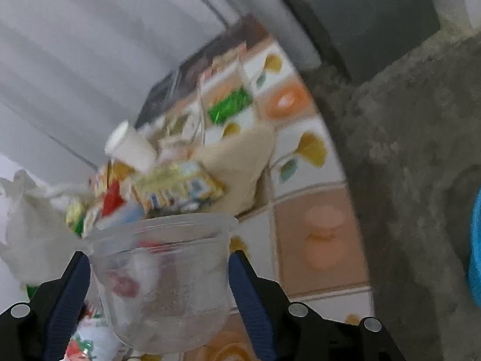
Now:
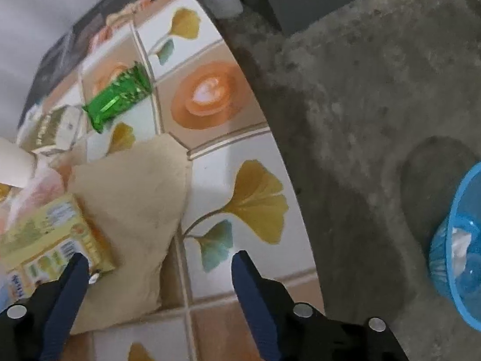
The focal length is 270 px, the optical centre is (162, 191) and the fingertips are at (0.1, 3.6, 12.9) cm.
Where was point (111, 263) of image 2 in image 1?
[222, 191]
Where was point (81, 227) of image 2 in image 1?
[203, 174]
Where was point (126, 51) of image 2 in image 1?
[234, 79]
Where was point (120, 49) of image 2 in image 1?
[230, 78]
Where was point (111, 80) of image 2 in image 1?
[224, 97]
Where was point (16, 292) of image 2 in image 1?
[151, 206]
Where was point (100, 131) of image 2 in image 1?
[218, 125]
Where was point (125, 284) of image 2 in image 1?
[230, 199]
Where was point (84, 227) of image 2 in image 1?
[204, 174]
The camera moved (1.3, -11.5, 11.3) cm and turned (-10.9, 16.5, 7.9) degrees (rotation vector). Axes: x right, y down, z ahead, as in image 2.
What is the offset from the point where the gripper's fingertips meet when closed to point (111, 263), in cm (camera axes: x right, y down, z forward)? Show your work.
Same point in image 1: (222, 191)
Lens distortion: small
Corrected for the turn = (222, 191) rotated by (10.9, -16.5, -7.9) degrees = (140, 136)
Shift in y = 136 − 263 = -127 px
Pixels from centre = 136 − 191 = -55 px
Depth = (focal length × move down − pixels from centre × move ahead) ÷ shift = (270 × (-11.5) − (-55) × 11.3) ÷ (-127) = (-3105 − (-621.5)) ÷ (-127) = -2483.5 ÷ (-127) = 19.6 cm
Right of the camera ≈ -3.8 cm
Down from the camera ≈ 5.4 cm
Offset = (right, down, depth) − fingertips = (-3.8, 5.4, 19.6) − (0.1, 3.6, 12.9) = (-3.9, 1.8, 6.7) cm
Would the fingertips close on that exact spot? no
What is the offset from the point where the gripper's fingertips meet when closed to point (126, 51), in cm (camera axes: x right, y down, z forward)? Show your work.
Same point in image 1: (234, 79)
Lens distortion: significant, but it mostly cancels in the depth
Corrected for the turn = (234, 79) rotated by (10.9, -16.5, -7.9) degrees = (137, 13)
Shift in y = 13 − 51 = -38 px
Pixels from centre = 13 − 191 = -178 px
Depth = (focal length × move down − pixels from centre × move ahead) ÷ shift = (270 × (-11.5) − (-178) × 11.3) ÷ (-38) = (-3105 − (-2011.4)) ÷ (-38) = -1093.6 ÷ (-38) = 28.8 cm
Right of the camera ≈ -4.3 cm
Down from the camera ≈ -16.7 cm
Offset = (right, down, depth) − fingertips = (-4.3, -16.7, 28.8) − (0.1, 3.6, 12.9) = (-4.4, -20.3, 15.9) cm
Would the fingertips close on that exact spot? no
